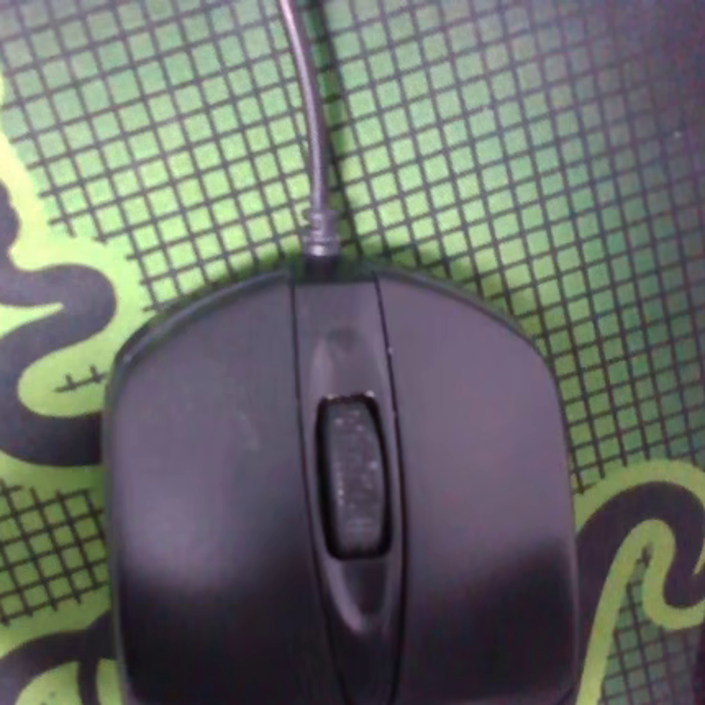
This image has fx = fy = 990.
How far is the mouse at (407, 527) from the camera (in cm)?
12.3
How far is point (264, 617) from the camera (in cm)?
12.0
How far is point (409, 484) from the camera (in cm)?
11.9
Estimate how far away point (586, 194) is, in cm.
13.5
